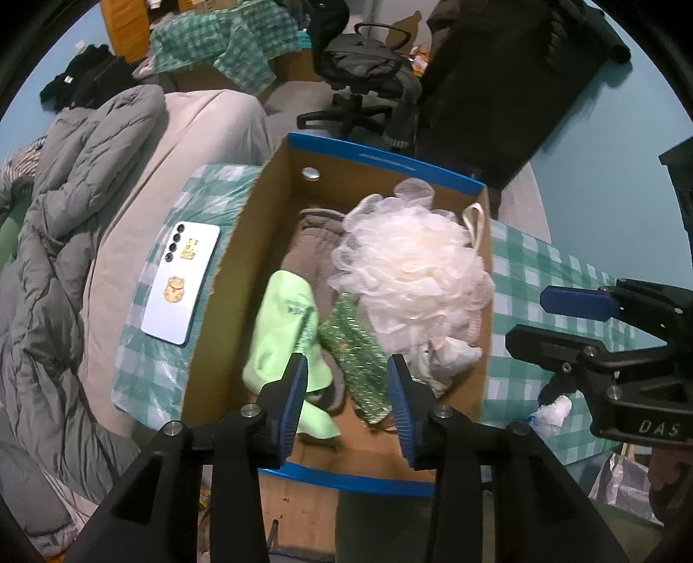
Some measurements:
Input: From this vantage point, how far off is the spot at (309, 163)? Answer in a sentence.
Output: The distance between the lens and the spot at (309, 163) is 279mm.
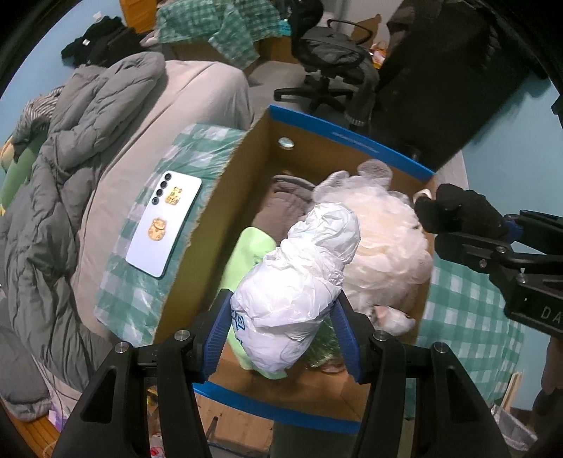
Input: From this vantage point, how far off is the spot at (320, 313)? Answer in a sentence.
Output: The distance between the lens and the spot at (320, 313) is 92mm.
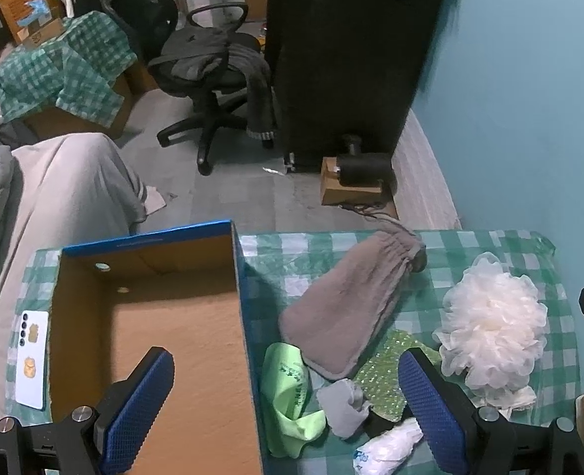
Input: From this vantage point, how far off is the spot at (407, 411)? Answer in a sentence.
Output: The distance between the lens and the spot at (407, 411) is 301mm.
